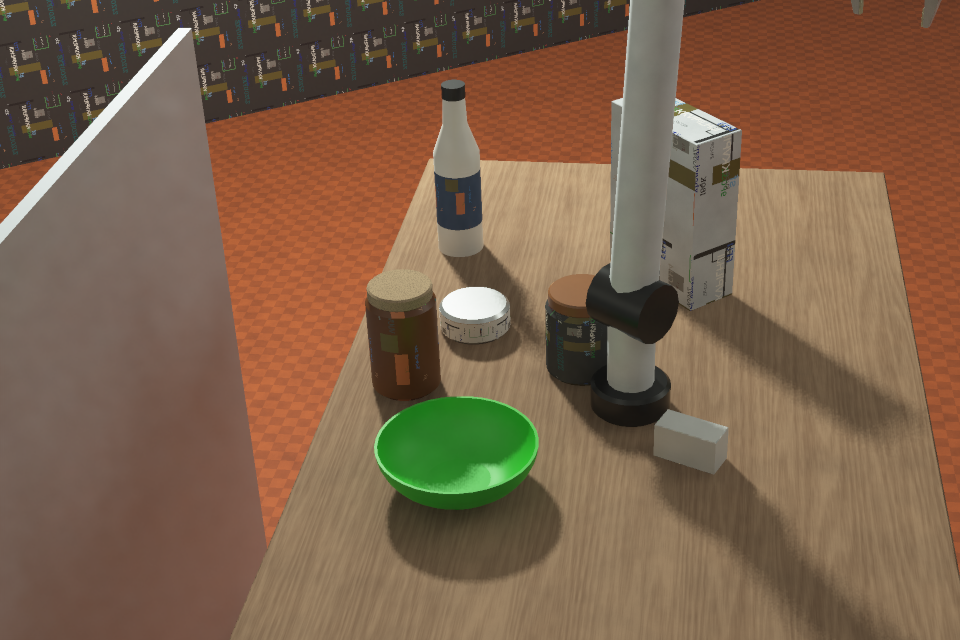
Q: What is the depth value of the bottle at 457,177? Use a full sentence.
A: The photo places the bottle at 457,177 at a depth of 1.88 metres.
Q: Tell me the distance between the bottle at 457,177 and the can at 474,315. Use a full sentence.
A: A straight line from the bottle at 457,177 to the can at 474,315 would be 0.22 metres long.
Q: Report the point-to-point distance between the bowl at 456,451 and the box at 690,441. Use a full sentence.
A: A string stretched from the bowl at 456,451 to the box at 690,441 would measure 0.25 metres.
Q: What's the distance to the box at 690,441 from the camera position? Use a full sentence.
A: The estimated depth of the box at 690,441 from the camera is 1.52 metres.
Q: If you measured straight from point 609,331 to point 401,400 with a ruler, what would you get? Use a full sentence.
A: The vector from point 609,331 to point 401,400 has a length of 0.25 metres.
Q: Under 1 metre from the camera, the bowl at 456,451? Reply YES or NO.
A: NO
Q: Calculate the distance from point 279,539 to point 485,59. Tell me briefly.
A: The Euclidean distance from point 279,539 to point 485,59 measures 3.48 metres.
Q: I'm wondering how far point 11,478 is from point 433,228. Use a full sentence.
A: Point 11,478 lies at a distance from point 433,228 of about 0.66 metres.
